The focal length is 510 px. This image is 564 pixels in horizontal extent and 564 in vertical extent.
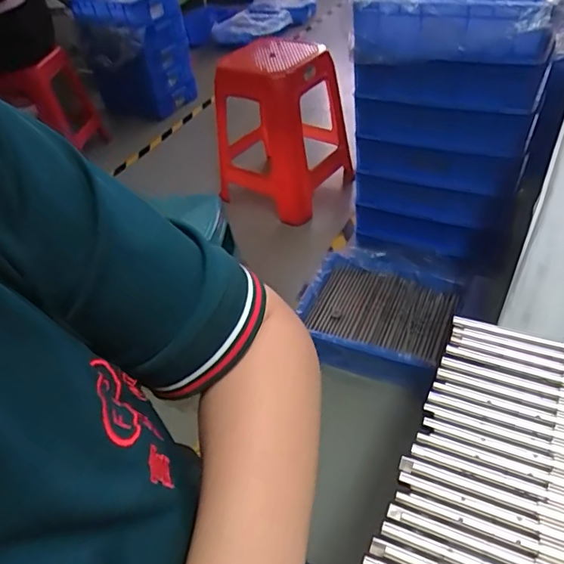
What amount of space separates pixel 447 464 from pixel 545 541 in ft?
0.192

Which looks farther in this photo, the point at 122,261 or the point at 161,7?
the point at 161,7

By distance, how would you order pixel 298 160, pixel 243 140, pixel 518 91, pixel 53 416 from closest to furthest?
pixel 53 416 < pixel 518 91 < pixel 298 160 < pixel 243 140

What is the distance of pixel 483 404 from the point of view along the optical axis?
1.051ft

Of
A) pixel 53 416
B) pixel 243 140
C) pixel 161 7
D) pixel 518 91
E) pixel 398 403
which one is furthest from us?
pixel 161 7

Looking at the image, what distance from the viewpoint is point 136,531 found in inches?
8.33

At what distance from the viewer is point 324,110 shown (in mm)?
2318

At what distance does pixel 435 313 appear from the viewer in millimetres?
1247

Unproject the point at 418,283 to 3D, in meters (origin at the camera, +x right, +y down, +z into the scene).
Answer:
(0.350, 0.005, 1.316)

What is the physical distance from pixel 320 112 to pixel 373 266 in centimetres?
121.2

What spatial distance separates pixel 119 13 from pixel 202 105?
0.530 m

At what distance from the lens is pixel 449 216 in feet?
4.267

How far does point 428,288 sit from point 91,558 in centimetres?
121.1

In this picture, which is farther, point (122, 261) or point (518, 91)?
point (518, 91)

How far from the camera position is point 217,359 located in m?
0.268

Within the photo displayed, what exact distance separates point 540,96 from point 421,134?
25.9cm

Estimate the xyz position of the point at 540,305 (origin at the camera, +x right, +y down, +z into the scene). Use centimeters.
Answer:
(19.4, 1.8, 38.4)

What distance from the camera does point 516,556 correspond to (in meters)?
0.256

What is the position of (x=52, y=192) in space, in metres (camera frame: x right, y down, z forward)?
(-0.098, -0.038, 0.219)

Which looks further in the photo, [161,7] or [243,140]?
[161,7]

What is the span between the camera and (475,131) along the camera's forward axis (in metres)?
1.155

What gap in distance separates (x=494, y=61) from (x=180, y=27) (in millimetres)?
1960

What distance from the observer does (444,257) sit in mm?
1397
